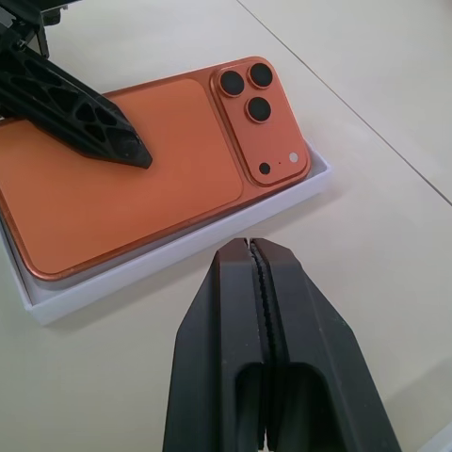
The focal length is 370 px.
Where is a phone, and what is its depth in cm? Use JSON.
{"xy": [217, 129], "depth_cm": 19.6}
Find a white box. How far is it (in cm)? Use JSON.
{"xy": [48, 301], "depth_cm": 16.3}
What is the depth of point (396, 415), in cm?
16.6
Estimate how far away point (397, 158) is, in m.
0.265
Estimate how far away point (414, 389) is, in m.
0.175
